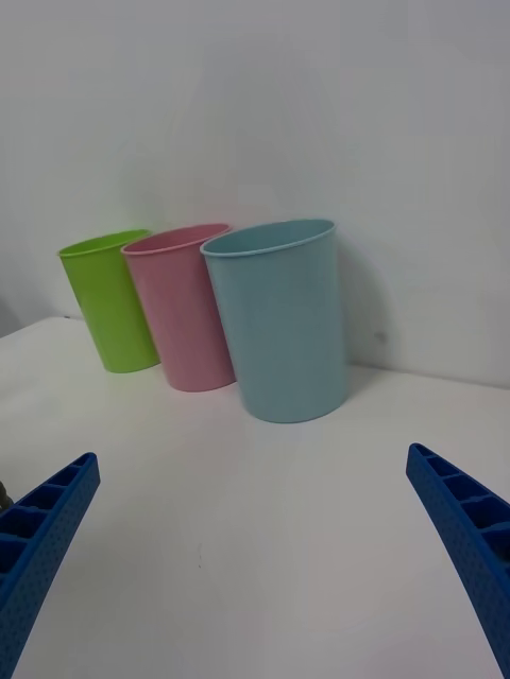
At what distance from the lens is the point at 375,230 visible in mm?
528

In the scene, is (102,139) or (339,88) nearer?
(339,88)

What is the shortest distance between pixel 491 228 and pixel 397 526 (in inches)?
12.84

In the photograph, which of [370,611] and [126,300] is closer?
[370,611]

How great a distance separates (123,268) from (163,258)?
156 mm

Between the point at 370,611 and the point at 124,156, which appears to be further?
the point at 124,156

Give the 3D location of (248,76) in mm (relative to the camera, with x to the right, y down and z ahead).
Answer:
(-3, -348, 541)

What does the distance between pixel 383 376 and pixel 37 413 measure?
0.540 metres

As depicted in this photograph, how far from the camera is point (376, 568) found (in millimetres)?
330

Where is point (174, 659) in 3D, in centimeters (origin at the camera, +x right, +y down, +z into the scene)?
(-5.4, 22.6, 29.4)

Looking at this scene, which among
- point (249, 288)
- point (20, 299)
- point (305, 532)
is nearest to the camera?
point (305, 532)

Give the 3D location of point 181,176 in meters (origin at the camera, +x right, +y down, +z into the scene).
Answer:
(-0.114, -0.274, 0.686)

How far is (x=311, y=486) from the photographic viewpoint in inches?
16.59

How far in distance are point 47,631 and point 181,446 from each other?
23.1 centimetres

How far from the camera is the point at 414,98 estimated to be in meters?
0.438

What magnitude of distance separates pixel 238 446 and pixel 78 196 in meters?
0.676

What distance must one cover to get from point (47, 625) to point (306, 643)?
210mm

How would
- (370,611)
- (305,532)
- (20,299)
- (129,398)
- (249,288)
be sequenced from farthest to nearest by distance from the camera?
(20,299) > (129,398) > (249,288) > (305,532) > (370,611)

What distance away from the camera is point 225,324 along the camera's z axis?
20.18 inches

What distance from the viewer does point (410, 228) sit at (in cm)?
50.0

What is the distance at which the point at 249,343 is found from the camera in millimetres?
493

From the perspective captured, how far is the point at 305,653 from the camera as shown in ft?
0.929

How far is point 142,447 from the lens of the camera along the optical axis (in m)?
0.535
